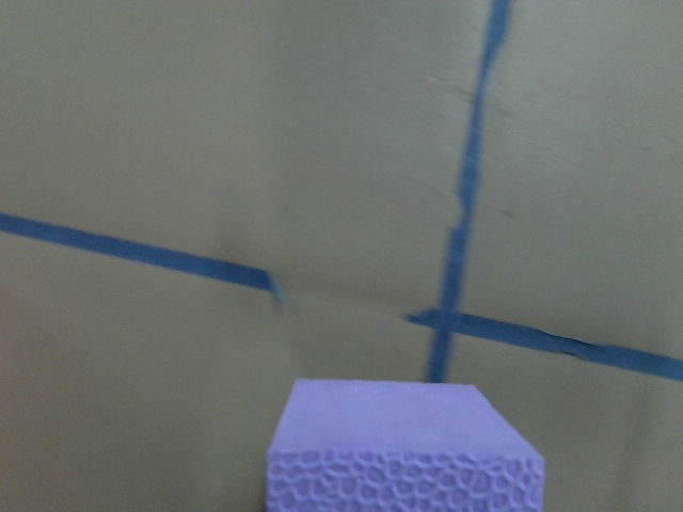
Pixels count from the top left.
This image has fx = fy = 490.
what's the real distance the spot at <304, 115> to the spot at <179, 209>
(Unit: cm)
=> 8 cm
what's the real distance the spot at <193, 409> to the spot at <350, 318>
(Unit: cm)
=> 9 cm
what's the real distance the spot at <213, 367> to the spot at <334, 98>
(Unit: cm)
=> 15 cm
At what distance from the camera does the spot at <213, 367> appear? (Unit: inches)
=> 10 in
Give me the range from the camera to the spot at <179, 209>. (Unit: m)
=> 0.26 m
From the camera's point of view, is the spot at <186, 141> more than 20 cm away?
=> yes
